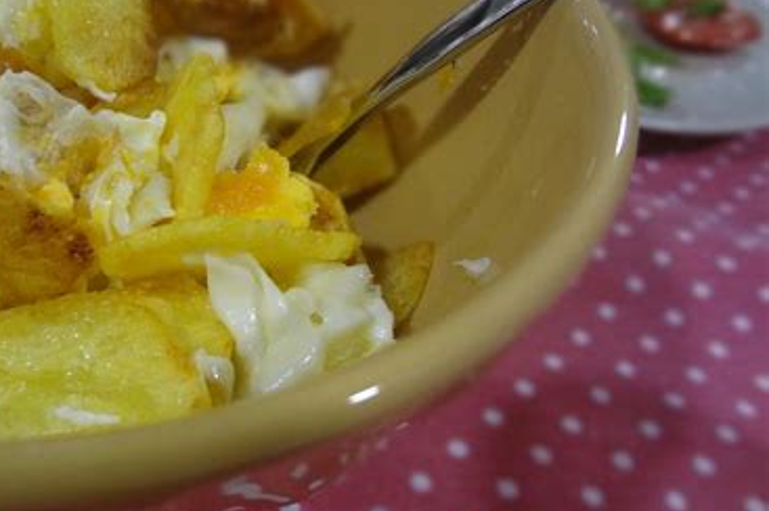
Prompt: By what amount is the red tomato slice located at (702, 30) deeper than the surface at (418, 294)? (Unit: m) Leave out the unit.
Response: 0.224

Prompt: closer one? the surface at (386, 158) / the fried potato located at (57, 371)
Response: fried potato located at (57, 371)

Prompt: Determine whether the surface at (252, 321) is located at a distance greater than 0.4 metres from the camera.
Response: no

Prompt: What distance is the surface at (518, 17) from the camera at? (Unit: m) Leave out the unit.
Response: 0.341

